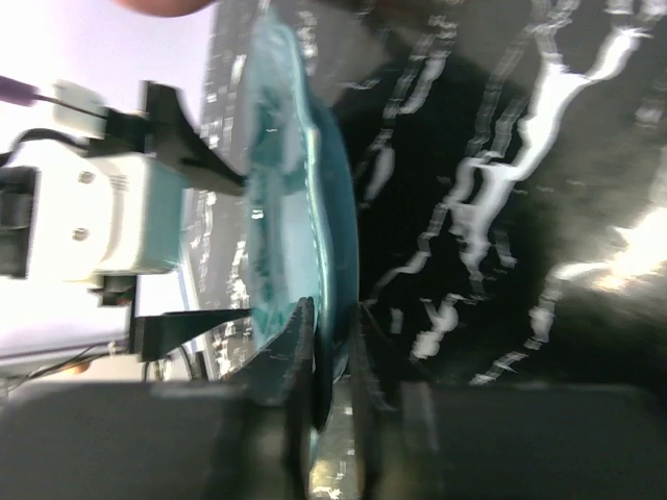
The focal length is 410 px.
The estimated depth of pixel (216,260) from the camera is 18.1 inches.
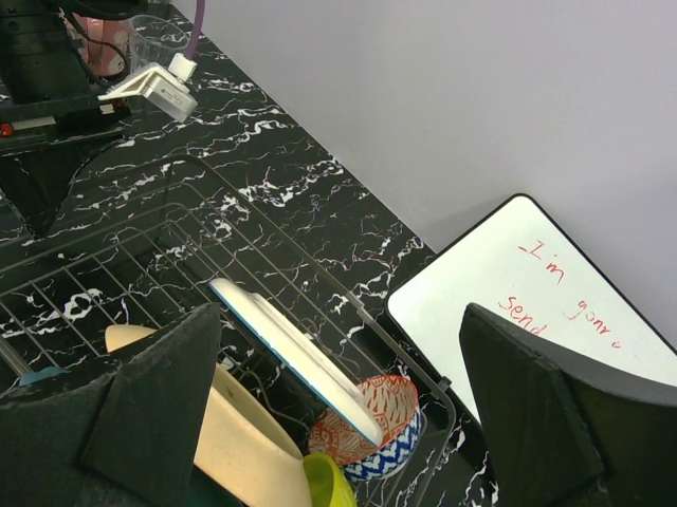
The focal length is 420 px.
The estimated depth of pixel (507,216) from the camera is 24.6 inches.
